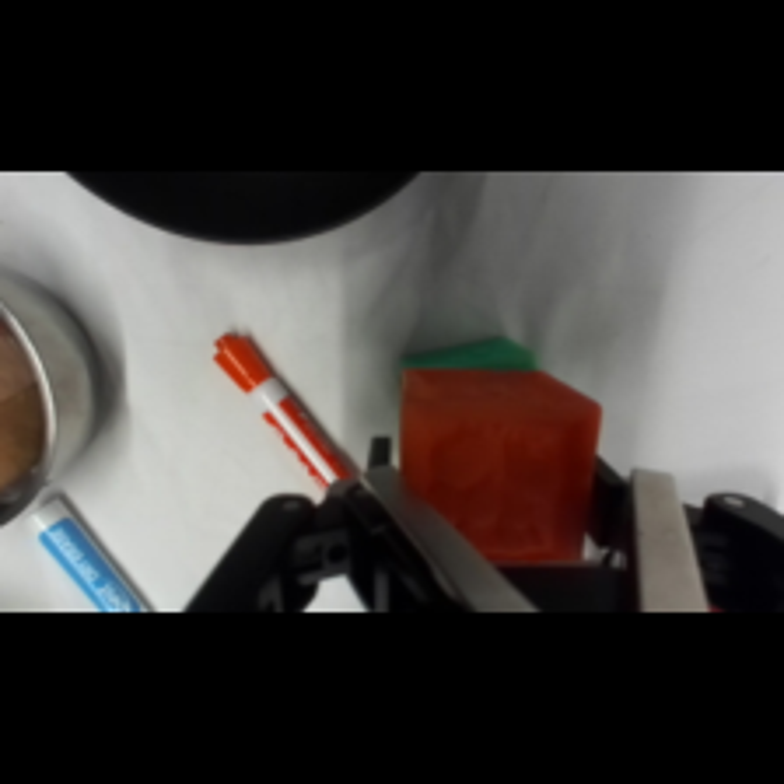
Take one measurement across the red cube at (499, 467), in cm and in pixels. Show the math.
True span ≈ 5.1 cm
Endpoints: (404, 467), (593, 467)
Apparent span = 593 − 404 = 189 px
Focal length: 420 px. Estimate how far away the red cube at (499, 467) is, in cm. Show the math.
Distance = focal length × true span ÷ apparent span = 420 × 5.1 ÷ 189 = 11.3 cm
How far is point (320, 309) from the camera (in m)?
0.21
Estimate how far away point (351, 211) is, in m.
0.14
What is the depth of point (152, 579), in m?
0.24
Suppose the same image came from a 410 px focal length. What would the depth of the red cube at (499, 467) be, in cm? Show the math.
Distance = focal length × true span ÷ apparent span = 410 × 5.1 ÷ 189 = 11.1 cm
